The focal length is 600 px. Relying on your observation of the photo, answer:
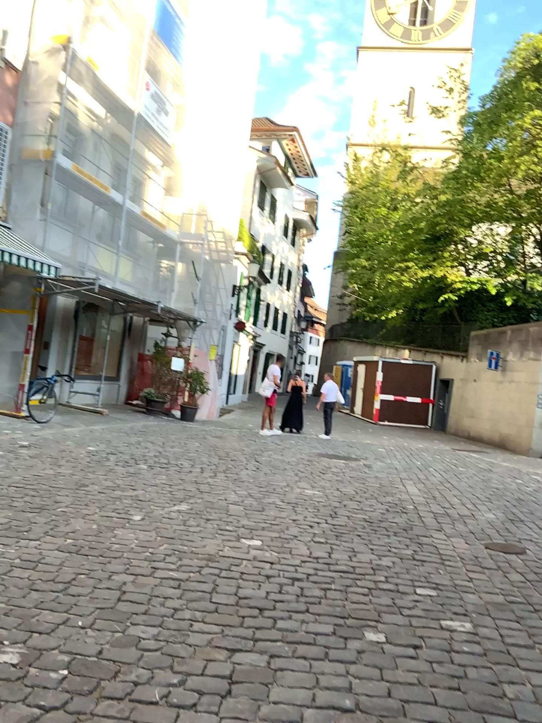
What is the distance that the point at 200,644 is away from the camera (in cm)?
260

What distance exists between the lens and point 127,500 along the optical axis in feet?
15.8

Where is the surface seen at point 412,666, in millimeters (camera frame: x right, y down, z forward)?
(607, 1335, 2568)

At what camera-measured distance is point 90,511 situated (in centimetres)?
444

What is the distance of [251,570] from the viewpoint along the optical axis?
3.62 m

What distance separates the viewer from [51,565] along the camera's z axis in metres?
3.45

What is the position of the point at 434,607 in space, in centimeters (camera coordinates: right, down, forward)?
(89, 137, 326)

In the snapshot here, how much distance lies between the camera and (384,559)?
413cm

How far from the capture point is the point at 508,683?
98.7 inches

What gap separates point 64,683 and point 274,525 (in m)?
2.64

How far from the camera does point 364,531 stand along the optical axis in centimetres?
494

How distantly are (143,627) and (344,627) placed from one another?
3.09 feet

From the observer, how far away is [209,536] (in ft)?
13.8

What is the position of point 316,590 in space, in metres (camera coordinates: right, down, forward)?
(0.26, 1.33, 3.37)
